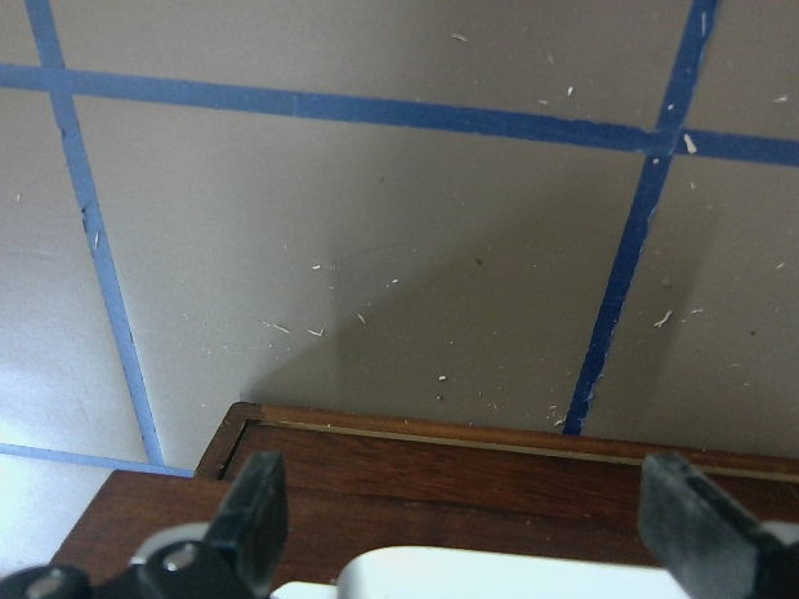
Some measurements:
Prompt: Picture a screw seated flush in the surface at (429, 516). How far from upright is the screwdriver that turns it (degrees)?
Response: 88

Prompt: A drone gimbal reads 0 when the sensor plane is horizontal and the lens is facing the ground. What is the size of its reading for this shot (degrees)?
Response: 35

